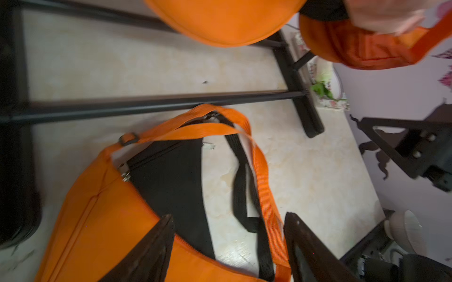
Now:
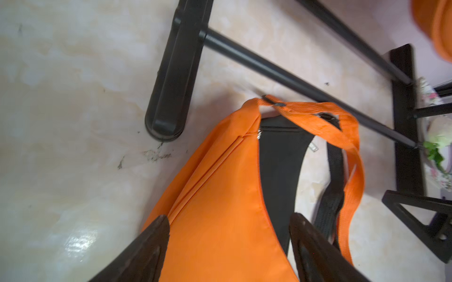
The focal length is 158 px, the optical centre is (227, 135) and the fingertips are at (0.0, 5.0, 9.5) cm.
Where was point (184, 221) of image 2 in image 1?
out of view
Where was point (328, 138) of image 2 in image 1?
[216, 133]
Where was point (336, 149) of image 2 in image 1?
[232, 135]
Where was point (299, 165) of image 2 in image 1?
[198, 171]
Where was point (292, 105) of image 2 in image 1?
[154, 130]
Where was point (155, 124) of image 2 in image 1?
out of view
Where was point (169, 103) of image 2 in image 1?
out of view
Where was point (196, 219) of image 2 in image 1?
out of view
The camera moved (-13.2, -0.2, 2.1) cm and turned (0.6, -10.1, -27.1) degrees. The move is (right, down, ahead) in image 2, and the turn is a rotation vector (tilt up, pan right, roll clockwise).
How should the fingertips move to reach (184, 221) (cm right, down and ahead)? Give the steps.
In image 1: out of view, so can't triangulate
Depth by eye ≈ 14.3 cm
Right of the camera ≈ -3.9 cm
Down from the camera ≈ 7.3 cm
Offset = (right, down, depth) - fingertips = (-3.9, 7.3, 14.3) - (0.0, 5.0, 9.5) = (-3.9, 2.3, 4.8) cm
Is that point where the fingertips would close? no
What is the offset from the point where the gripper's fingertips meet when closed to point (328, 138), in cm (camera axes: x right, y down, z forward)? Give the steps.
In image 1: (216, 133)
Lens distortion: small
With the camera's turn undone = (216, 133) rotated by (-0.6, 10.1, 27.1) degrees = (245, 136)
Disparity in x = 245 - 328 = -83 px
Pixels from centre = 245 - 227 = 18 px
Depth = (focal length × move right - pixels from centre × move ahead) / disparity = (158 × (-13.2) - 18 × 2.1) / (-83) = (-2085.6 - 37.8) / (-83) = -2123.4 / (-83) = 25.6 cm
Right of the camera = (x - centre x) × depth / focal length = (328 - 227) × 25.6 / 158 = 16.4 cm
Down from the camera = (y - centre y) × depth / focal length = (138 - 135) × 25.6 / 158 = 0.5 cm
Offset = (right, down, depth) - fingertips = (16.4, 0.5, 25.6) - (0.0, 5.0, 9.5) = (16.4, -4.5, 16.1) cm
Is that point where the fingertips would close? no
